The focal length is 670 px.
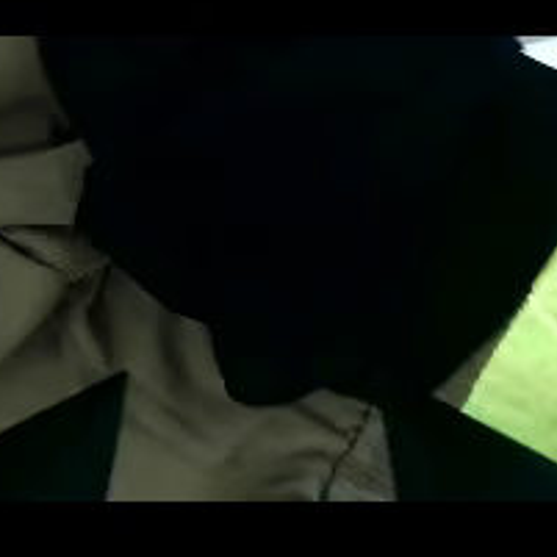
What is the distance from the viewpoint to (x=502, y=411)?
0.385 metres

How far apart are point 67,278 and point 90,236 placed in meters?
0.026

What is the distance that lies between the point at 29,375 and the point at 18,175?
0.324 ft

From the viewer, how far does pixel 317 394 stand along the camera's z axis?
0.362 metres

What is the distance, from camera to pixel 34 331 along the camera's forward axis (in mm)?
322

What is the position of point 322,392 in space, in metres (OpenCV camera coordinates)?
(0.024, 0.062, 0.363)

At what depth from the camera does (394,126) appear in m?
0.345

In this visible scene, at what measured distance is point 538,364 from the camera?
0.386 metres

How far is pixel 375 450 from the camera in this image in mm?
370

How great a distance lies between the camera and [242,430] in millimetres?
339

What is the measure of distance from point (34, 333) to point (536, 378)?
0.903 feet

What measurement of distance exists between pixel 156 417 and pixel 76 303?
0.223 ft

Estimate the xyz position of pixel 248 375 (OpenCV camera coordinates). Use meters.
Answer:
(-0.016, 0.049, 0.338)

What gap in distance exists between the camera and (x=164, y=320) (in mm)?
335

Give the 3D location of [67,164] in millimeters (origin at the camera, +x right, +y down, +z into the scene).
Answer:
(-98, -53, 308)

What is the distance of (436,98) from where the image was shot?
1.139ft

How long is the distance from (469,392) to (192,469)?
0.165 meters

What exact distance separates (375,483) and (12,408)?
0.648ft
